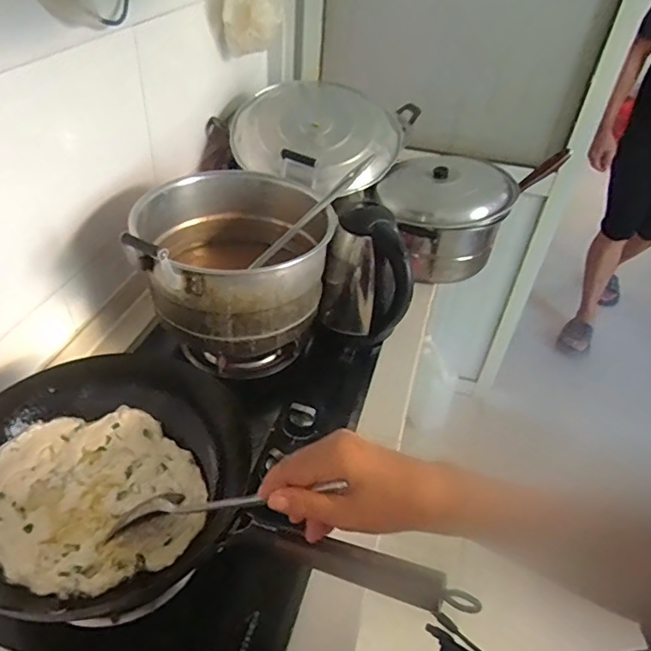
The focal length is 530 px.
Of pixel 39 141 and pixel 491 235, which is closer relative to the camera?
pixel 39 141

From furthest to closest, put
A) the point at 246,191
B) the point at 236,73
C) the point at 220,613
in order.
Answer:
1. the point at 236,73
2. the point at 246,191
3. the point at 220,613

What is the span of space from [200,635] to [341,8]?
1381mm

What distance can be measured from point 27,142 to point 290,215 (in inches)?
15.38

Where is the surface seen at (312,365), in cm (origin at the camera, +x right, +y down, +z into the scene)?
(-2.2, 6.8, 89.2)

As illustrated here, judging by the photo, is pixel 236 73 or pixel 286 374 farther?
pixel 236 73

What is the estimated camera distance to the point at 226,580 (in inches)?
22.73

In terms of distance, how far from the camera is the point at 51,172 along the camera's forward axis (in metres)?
0.776

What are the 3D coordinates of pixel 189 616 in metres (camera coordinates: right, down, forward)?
(-0.149, 0.317, 0.559)

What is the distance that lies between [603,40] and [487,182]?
2.207ft

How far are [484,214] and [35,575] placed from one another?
90.5cm

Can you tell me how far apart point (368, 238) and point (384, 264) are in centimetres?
4.7

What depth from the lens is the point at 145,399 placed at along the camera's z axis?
2.190 feet

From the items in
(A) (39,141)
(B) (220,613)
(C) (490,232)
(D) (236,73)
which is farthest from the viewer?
(D) (236,73)

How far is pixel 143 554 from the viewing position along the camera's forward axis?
54.9 cm

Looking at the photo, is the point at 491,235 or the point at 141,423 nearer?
the point at 141,423

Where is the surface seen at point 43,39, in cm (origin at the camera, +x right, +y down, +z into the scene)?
(-36.6, -37.0, 68.8)

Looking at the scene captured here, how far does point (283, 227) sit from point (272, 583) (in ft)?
1.790

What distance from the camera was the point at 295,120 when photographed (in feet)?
3.921

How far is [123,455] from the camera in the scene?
63.6 centimetres

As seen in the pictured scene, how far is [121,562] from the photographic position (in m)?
0.538

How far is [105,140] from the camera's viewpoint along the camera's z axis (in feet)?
2.813

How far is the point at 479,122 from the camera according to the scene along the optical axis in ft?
4.308
